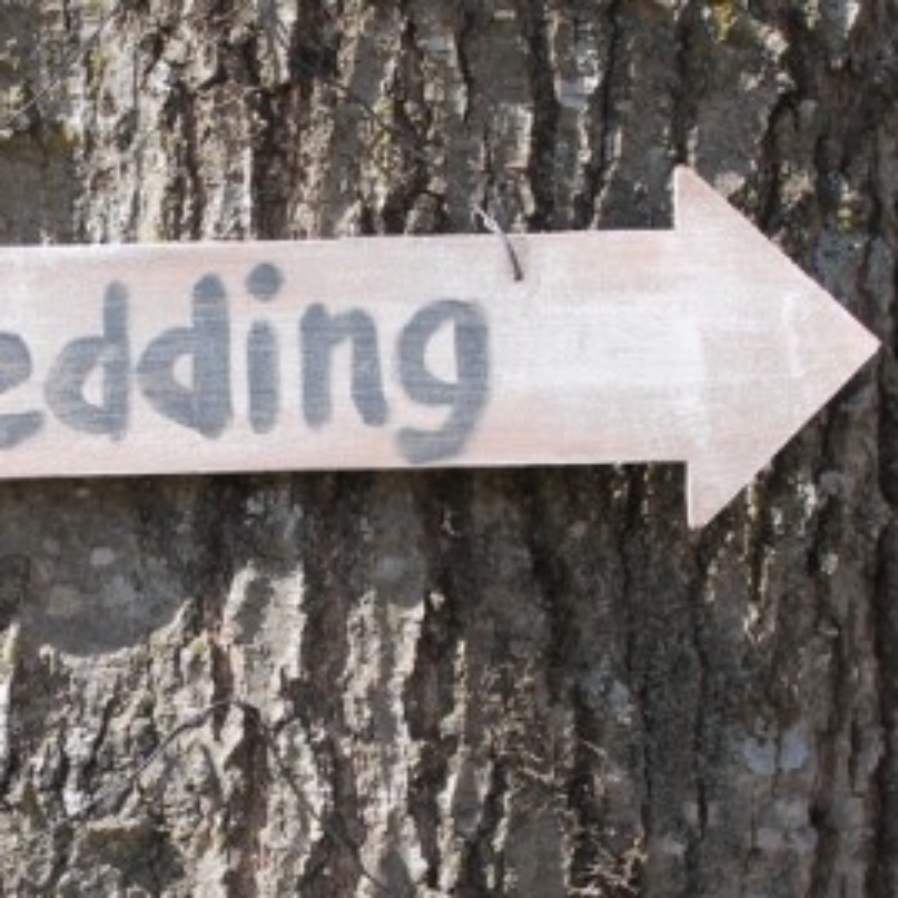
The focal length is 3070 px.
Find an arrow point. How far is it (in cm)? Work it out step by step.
Position in the image: (756, 345)
Edge pixels: (712, 188), (756, 475)
Size in the image = √((756 − 712)² + (475 − 188)²) = 290 px
Real size ≈ 8.2 cm
Distance from the camera = focal length × real size / size in the image = 3070 × 8.2 / 290 = 86.8 cm
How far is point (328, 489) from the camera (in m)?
0.878
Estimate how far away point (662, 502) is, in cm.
88.9
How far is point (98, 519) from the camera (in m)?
0.884
